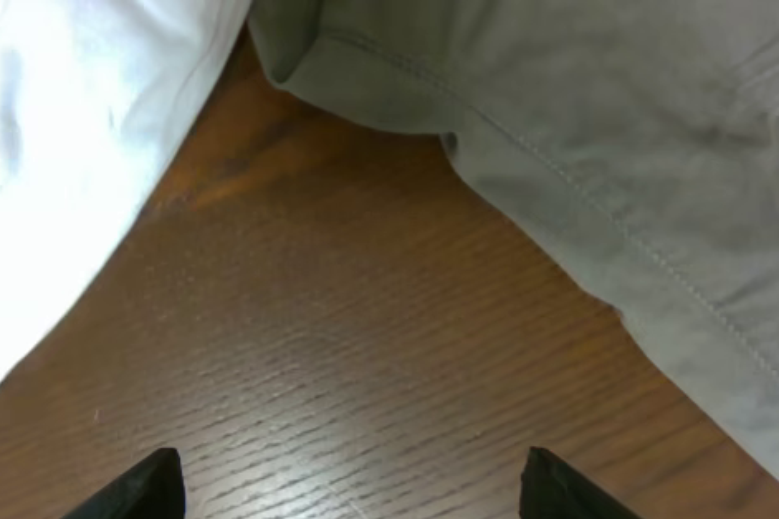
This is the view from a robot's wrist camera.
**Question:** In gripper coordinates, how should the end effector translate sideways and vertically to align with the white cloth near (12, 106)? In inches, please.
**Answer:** Left 4.7 inches, up 2.1 inches.

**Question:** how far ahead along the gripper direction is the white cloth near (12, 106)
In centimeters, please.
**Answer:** 12.3 centimeters.

